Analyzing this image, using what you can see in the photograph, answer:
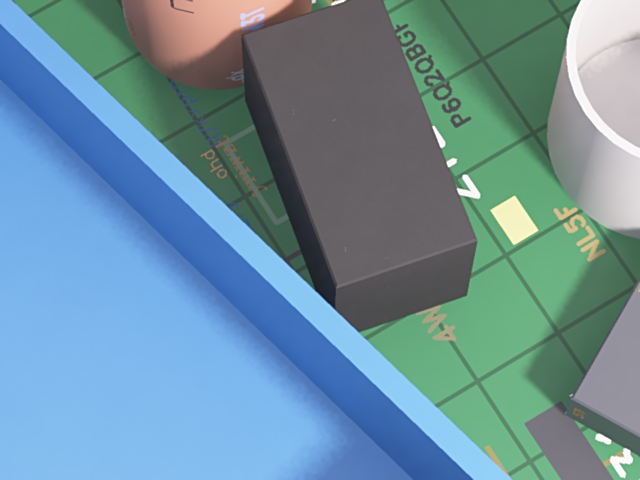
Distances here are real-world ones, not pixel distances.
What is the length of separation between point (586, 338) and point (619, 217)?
4.5cm

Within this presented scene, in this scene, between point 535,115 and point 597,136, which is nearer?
point 597,136

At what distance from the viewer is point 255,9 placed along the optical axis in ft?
2.989

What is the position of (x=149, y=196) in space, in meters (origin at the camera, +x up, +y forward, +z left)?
(0.015, 0.924, 0.060)

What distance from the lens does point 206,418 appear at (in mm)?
936

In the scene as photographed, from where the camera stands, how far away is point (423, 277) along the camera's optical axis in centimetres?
91.1

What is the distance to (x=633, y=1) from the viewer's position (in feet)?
3.098

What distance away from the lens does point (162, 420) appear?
935 mm

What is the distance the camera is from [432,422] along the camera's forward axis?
2.827ft

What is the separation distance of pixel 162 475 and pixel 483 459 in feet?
0.430

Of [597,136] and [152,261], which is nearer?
[597,136]

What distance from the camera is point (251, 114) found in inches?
38.21

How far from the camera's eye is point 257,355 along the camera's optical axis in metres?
0.943

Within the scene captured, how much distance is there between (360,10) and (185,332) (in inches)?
5.22

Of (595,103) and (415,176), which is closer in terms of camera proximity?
(415,176)

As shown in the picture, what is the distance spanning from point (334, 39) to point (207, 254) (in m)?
0.087

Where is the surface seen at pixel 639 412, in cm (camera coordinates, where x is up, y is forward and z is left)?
(-6.0, 91.6, -11.2)
